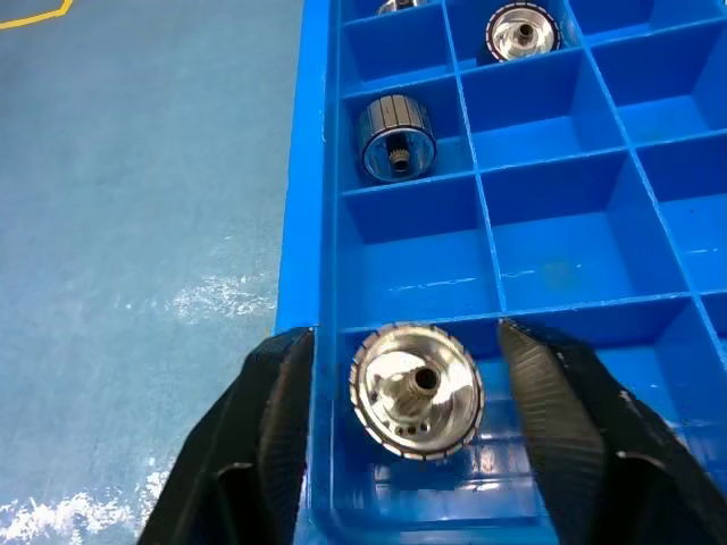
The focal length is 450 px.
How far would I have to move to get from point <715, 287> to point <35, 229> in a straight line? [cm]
34.0 cm.
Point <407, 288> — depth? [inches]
7.1 in.
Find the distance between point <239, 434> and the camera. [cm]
6.7 cm.
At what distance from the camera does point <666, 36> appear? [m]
0.172 m.
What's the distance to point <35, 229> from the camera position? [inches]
10.4 in.
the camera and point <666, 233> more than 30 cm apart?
No.
